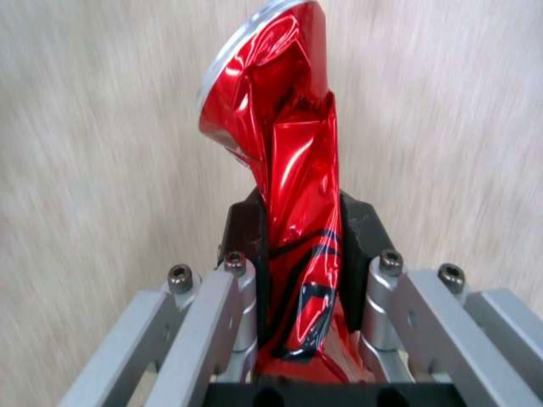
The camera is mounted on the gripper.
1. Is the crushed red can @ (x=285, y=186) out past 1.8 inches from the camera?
Yes.
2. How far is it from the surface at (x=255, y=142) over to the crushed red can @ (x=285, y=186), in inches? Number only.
0.6
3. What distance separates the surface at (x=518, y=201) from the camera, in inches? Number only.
11.1
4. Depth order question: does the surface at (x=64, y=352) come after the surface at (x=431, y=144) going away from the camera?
No.
